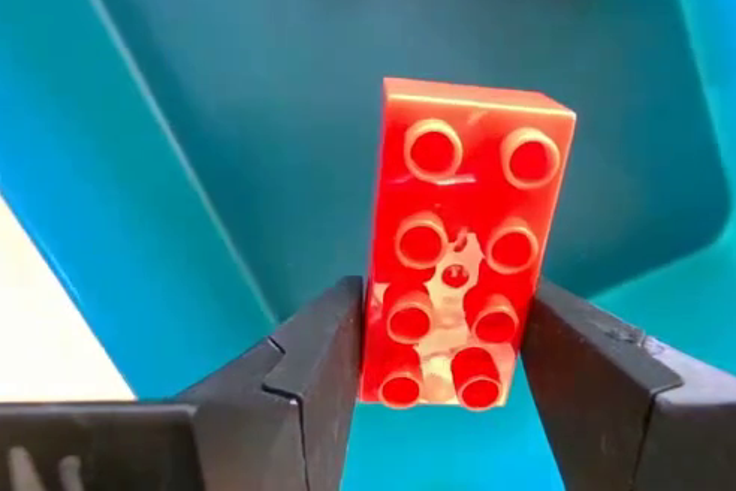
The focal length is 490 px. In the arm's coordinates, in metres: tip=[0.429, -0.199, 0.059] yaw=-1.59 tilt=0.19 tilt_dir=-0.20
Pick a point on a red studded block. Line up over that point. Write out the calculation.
Red studded block: pixel (468, 237)
Going straight down, the gripper lands at: (451, 303)
Error right in the image ≈ 0.000 m
Error up in the image ≈ 0.019 m
Image right, in the arm's axes = (cos(yaw), sin(yaw)) = (cos(-1.59), sin(-1.59)) = (-0.019, -1.000)
Image up, in the arm's axes = (-sin(yaw), cos(yaw)) = (1.000, -0.019)
Move = error right × image right + error up × image up = 0.000 × (-0.019, -1.000) + 0.019 × (1.000, -0.019) = (0.019, 0.000) m
Goal = tip + move = (0.429, -0.199) + (0.019, 0.000) = (0.448, -0.199) m
Length of the move = √(0.019² + 0.000²) = 0.019 m
Already lined up (within 0.02 m)? 0.019 < 0.02, so yes
